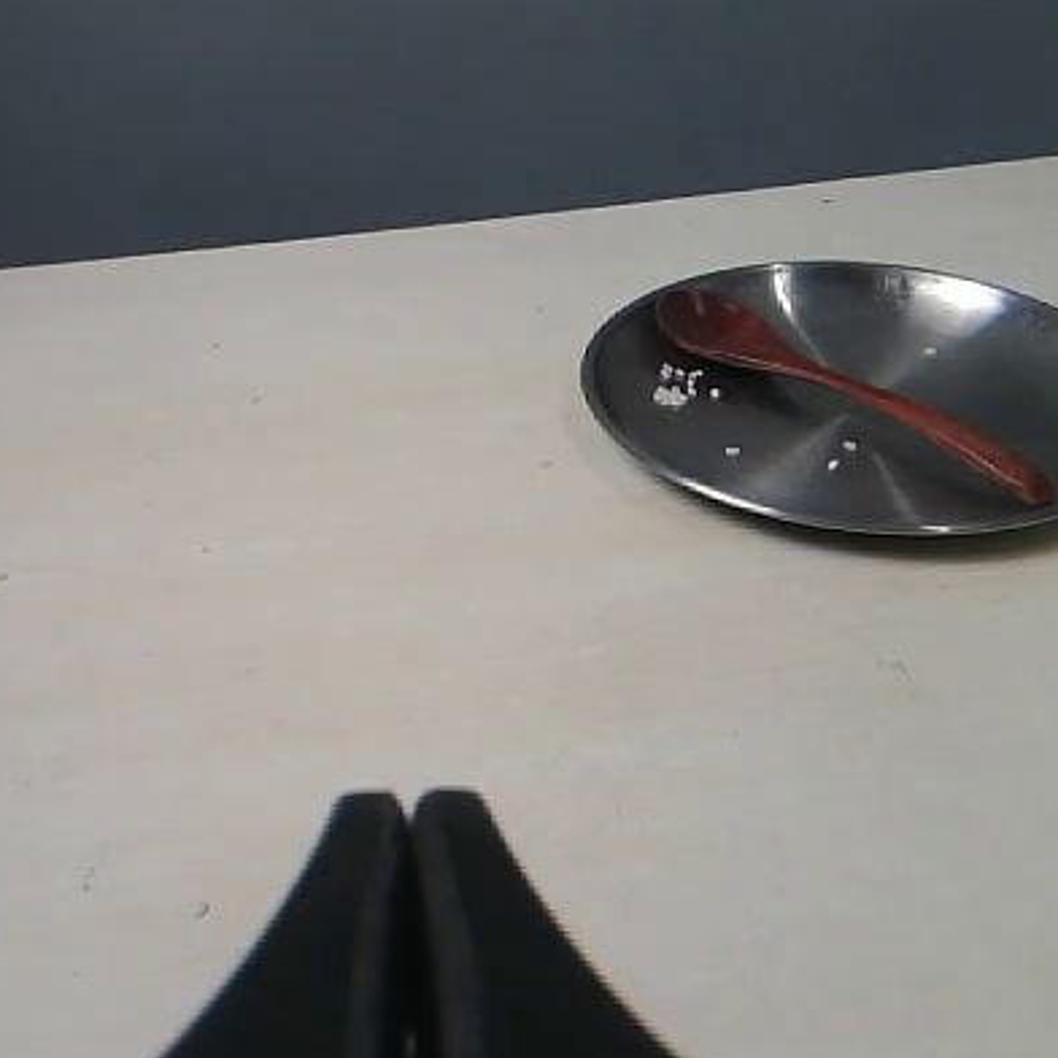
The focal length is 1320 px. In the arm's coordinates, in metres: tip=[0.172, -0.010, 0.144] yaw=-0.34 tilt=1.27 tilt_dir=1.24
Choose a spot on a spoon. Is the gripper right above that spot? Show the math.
Spoon: pixel (856, 395)
Where the gripper would land: below the image
Error right in the image: about 0.162 m
Error up in the image: about 0.334 m
Image right, in the arm's axes = (cos(yaw), sin(yaw)) = (cos(-0.34), sin(-0.34)) = (0.943, -0.333)
Image up, in the arm's axes = (-sin(yaw), cos(yaw)) = (0.333, 0.943)
Move = error right * image right + error up * image up = 0.162 * (0.943, -0.333) + 0.334 * (0.333, 0.943) = (0.264, 0.261) m
Target = tip + move = (0.172, -0.010) + (0.264, 0.261) = (0.436, 0.251) m
Length of the move = sqrt(0.264^2 + 0.261^2) = 0.371 m
Lined up (within 0.02 m)? 0.371 >= 0.02, so no
